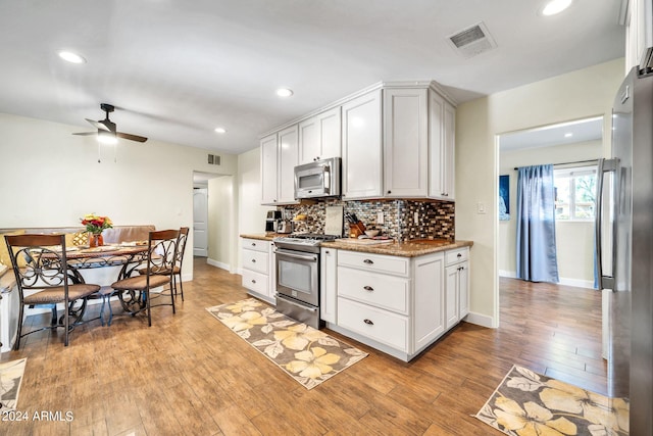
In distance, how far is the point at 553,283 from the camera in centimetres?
454

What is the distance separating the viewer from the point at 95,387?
181cm

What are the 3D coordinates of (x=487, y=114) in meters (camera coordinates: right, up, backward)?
(1.72, 1.11, -2.85)

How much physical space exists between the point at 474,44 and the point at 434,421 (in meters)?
2.57

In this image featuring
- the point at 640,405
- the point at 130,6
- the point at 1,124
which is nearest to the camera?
the point at 640,405

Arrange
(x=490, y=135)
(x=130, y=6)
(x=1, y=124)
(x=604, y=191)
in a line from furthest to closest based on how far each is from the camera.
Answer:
1. (x=1, y=124)
2. (x=490, y=135)
3. (x=130, y=6)
4. (x=604, y=191)

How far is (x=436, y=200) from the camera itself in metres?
2.96

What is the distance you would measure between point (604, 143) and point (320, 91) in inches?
99.7

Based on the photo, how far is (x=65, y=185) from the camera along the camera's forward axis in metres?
3.78

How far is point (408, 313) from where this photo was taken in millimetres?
2031

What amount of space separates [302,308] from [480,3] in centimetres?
287

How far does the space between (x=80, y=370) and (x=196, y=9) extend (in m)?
2.69

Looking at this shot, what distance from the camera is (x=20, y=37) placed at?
1914 mm

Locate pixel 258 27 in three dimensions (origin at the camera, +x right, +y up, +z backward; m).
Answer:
(-0.47, 1.31, -1.83)

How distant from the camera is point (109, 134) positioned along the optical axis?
2.99m

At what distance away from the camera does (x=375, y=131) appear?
2.69 metres

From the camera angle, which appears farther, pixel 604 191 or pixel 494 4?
pixel 494 4

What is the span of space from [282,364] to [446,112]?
2.93 m

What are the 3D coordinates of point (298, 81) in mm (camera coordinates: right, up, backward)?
(-272, 1324, -2570)

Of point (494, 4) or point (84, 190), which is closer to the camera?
point (494, 4)

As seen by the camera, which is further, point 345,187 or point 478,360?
point 345,187

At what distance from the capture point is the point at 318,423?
1.50 m

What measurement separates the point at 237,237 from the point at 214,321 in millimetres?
2804
